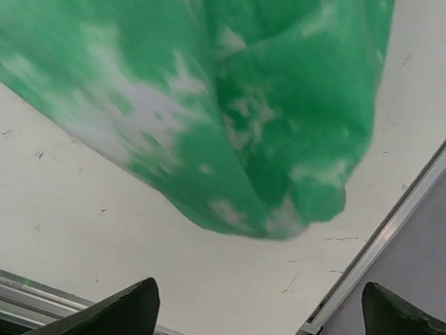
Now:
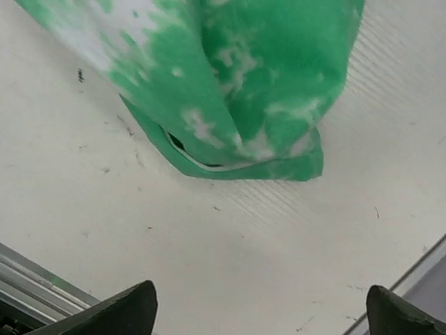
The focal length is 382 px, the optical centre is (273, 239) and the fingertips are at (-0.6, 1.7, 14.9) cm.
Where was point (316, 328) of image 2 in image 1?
[301, 287]
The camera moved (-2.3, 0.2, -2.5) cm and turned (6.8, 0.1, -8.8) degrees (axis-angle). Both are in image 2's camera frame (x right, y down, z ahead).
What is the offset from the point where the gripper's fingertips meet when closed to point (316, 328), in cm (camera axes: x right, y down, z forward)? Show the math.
Match in image 1: (301, 287)
Lens distortion: small
With the camera's turn undone = (301, 287) rotated by (-6.8, -0.1, 8.8) degrees = (290, 338)
Shift in x = 290 − 316 = -26 px
Pixels from centre = 290 − 273 = 17 px
Depth = (focal length × move right − pixels from centre × move ahead) ÷ shift = (382 × (-2.3) − 17 × (-2.5)) ÷ (-26) = (-878.6 − (-42.5)) ÷ (-26) = -836.1 ÷ (-26) = 32.2 cm
Right of the camera = (x − centre x) × depth ÷ focal length = (316 − 273) × 32.2 ÷ 382 = 3.6 cm
Down from the camera = (y − centre y) × depth ÷ focal length = (328 − 239) × 32.2 ÷ 382 = 7.5 cm
Offset = (right, down, depth) − fingertips = (3.6, 7.5, 32.2) − (-0.6, 1.7, 14.9) = (4.2, 5.8, 17.3) cm
Is that point where the fingertips would close? no
